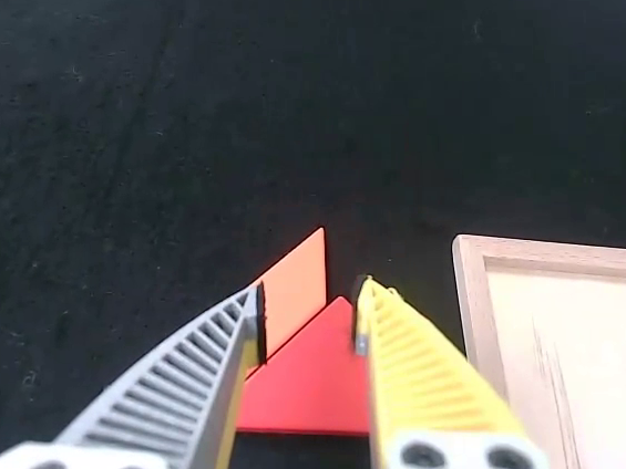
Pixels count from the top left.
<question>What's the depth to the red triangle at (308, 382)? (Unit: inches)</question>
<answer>7.0in</answer>
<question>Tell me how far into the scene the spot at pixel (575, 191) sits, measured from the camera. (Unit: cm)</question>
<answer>25.2cm</answer>
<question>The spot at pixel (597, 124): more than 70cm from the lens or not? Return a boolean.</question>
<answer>False</answer>
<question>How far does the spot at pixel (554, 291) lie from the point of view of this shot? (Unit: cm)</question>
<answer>21.8cm</answer>
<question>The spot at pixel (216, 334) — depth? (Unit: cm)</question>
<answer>11.1cm</answer>
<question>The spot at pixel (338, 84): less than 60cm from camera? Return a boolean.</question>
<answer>True</answer>
